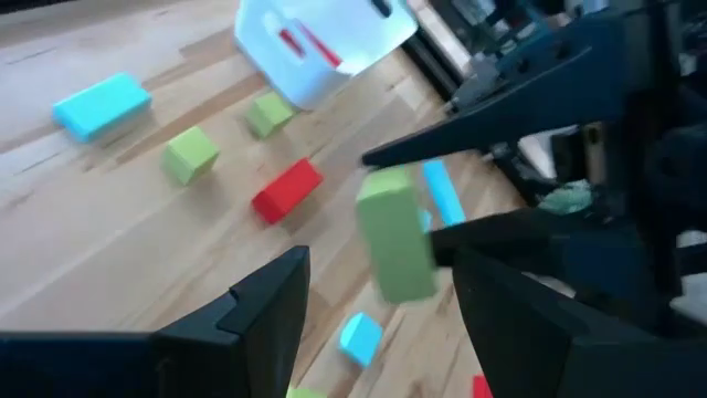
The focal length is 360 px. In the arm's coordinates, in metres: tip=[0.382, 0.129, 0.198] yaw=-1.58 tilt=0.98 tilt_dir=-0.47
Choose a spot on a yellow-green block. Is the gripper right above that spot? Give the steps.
Yellow-green block: pixel (271, 112)
Where the gripper would land: (389, 264)
Gap right in the image ≈ 0.007 m, ignoring height (the point only appears left of the landing spot because of the viewpoint)
Gap up in the image ≈ 0.199 m
Image right, in the arm's axes = (cos(yaw), sin(yaw)) = (cos(-1.58), sin(-1.58)) = (-0.009, -1.000)
Image up, in the arm's axes = (-sin(yaw), cos(yaw)) = (1.000, -0.009)
Move = gap right · image right + gap up · image up = 0.007 · (-0.009, -1.000) + 0.199 · (1.000, -0.009) = (0.199, -0.009) m
Goal = tip + move = (0.382, 0.129) + (0.199, -0.009) = (0.581, 0.120) m
Distance to move = √(0.199² + (-0.009)²) = 0.199 m
Lined up (within 0.02 m)? 0.199 ≥ 0.02, so no
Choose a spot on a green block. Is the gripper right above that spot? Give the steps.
Green block: pixel (389, 209)
Where the gripper would land: (389, 264)
Gap right in the image ≈ -0.007 m
Gap up in the image ≈ 0.012 m
Image right, in the arm's axes = (cos(yaw), sin(yaw)) = (cos(-1.58), sin(-1.58)) = (-0.009, -1.000)
Image up, in the arm's axes = (-sin(yaw), cos(yaw)) = (1.000, -0.009)
Move = gap right · image right + gap up · image up = -0.007 · (-0.009, -1.000) + 0.012 · (1.000, -0.009) = (0.012, 0.007) m
Goal = tip + move = (0.382, 0.129) + (0.012, 0.007) = (0.394, 0.136) m
Distance to move = √(0.012² + 0.007²) = 0.014 m
Lined up (within 0.02 m)? 0.014 < 0.02, so yes
